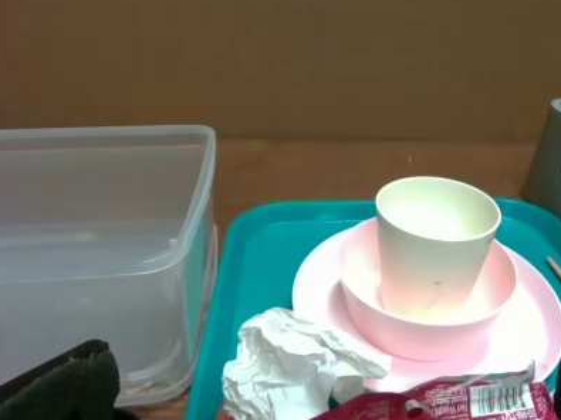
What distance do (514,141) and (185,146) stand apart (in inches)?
17.59

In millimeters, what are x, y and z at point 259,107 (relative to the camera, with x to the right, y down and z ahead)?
(-26, -135, 611)

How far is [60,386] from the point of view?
3.23 inches

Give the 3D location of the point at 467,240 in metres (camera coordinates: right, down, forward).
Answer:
(0.106, 0.017, 0.251)

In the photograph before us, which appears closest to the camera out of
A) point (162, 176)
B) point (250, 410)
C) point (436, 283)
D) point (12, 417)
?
point (12, 417)

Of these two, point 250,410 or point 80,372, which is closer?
point 80,372

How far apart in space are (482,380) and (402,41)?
436 millimetres

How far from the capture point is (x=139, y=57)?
1.949ft

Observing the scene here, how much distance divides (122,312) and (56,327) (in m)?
0.037

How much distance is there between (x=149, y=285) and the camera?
23.7cm

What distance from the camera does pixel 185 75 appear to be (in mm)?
600

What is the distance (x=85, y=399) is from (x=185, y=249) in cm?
15.1

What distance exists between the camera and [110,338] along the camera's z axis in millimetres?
260

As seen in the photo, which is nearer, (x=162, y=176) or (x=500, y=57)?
(x=162, y=176)

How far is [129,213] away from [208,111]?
0.776ft

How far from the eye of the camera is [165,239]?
1.412 ft

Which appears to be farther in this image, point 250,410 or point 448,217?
point 448,217

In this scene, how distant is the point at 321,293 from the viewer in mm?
338

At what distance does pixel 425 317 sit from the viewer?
0.964 feet

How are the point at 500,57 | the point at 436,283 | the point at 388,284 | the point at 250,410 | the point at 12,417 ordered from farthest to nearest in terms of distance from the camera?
the point at 500,57, the point at 388,284, the point at 436,283, the point at 250,410, the point at 12,417

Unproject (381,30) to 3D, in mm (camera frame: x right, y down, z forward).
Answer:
(123, -218, 546)

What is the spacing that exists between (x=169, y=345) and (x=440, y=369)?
162mm

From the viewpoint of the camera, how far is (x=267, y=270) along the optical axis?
383mm
